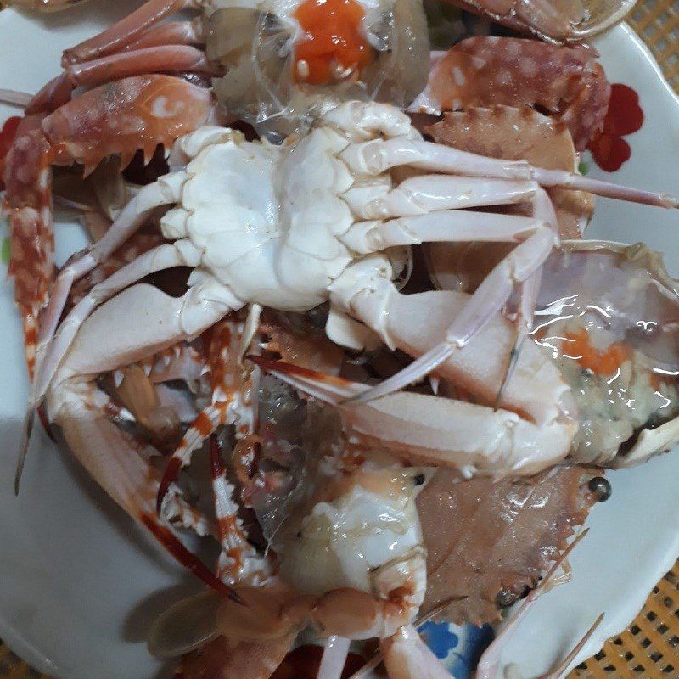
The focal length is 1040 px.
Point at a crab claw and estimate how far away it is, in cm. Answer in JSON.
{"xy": [434, 427], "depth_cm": 35.0}
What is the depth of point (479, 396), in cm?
36.2
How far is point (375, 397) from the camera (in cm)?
34.8
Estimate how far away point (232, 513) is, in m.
0.424
